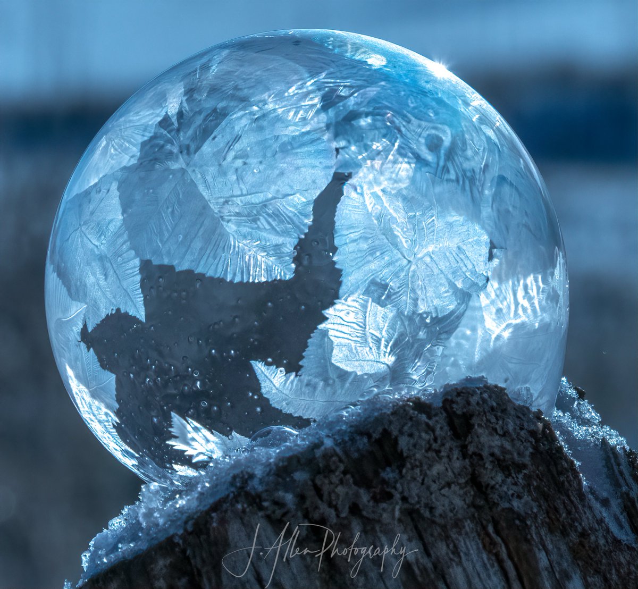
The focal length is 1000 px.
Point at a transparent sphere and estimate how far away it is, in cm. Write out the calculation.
Position in the image: (299, 248)
Edge pixels: (50, 305), (543, 194)
Size in pixels = √((543 − 50)² + (305 − 194)²) = 505 px
True size ≈ 7.7 cm
Distance = focal length × true size ÷ size in pixels = 1000 × 7.7 ÷ 505 = 15.2 cm
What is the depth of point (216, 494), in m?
0.14
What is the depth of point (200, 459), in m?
0.16
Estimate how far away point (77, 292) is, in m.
0.16
